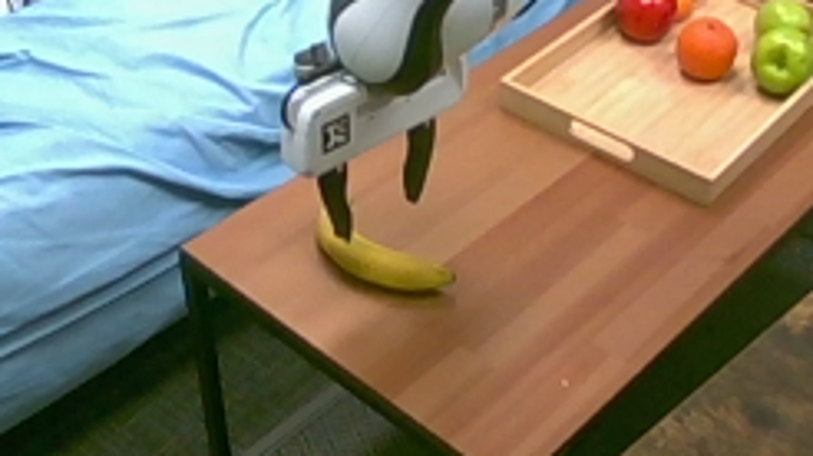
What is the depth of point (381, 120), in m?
1.192
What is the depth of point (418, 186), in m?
1.278
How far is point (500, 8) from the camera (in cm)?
106.5
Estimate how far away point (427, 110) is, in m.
1.233
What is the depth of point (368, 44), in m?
0.995
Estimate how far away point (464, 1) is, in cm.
102.2
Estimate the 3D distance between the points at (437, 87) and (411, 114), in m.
0.037
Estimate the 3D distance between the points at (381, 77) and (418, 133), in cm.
24.6
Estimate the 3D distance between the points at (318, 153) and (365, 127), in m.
0.054
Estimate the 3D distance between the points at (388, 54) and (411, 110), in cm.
23.0
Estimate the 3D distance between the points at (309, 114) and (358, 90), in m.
0.055
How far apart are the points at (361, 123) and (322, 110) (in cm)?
5.5
